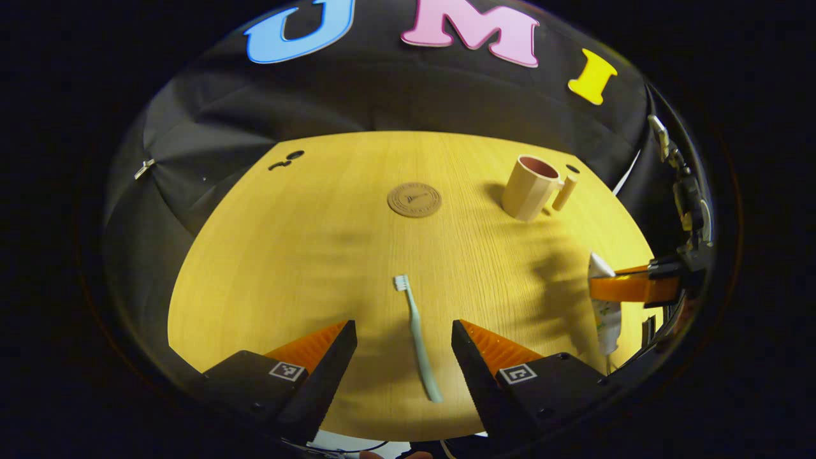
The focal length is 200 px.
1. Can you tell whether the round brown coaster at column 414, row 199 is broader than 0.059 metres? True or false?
true
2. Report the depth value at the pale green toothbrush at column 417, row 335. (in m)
about 0.210 metres
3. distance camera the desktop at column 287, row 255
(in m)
about 0.286 metres
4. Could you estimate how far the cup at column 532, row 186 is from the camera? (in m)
about 0.278 metres
